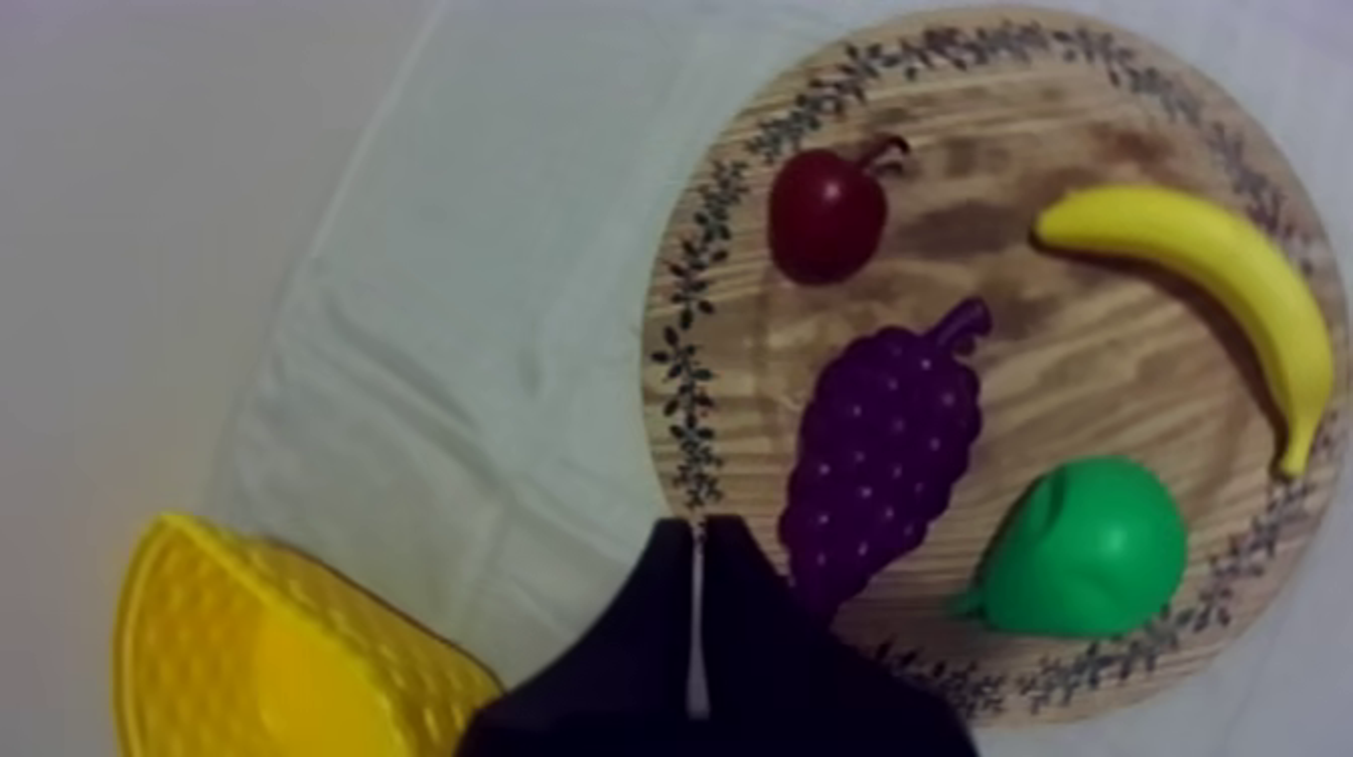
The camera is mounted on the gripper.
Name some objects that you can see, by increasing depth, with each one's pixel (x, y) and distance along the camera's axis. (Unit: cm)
1. green toy fruit: [1098, 546], 23.5 cm
2. yellow toy banana: [1200, 240], 25.2 cm
3. purple toy grapes: [888, 425], 27.5 cm
4. red toy cherry: [828, 210], 30.4 cm
5. round wooden board: [1005, 111], 31.9 cm
6. yellow basket: [228, 645], 41.6 cm

